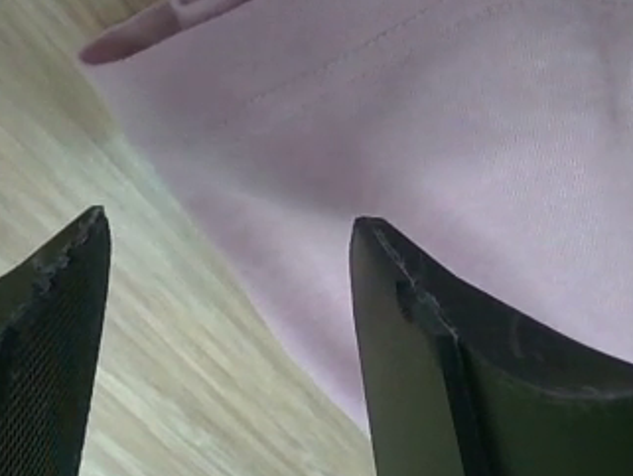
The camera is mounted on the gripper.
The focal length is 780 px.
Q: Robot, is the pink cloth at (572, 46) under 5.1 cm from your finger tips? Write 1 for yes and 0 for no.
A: 0
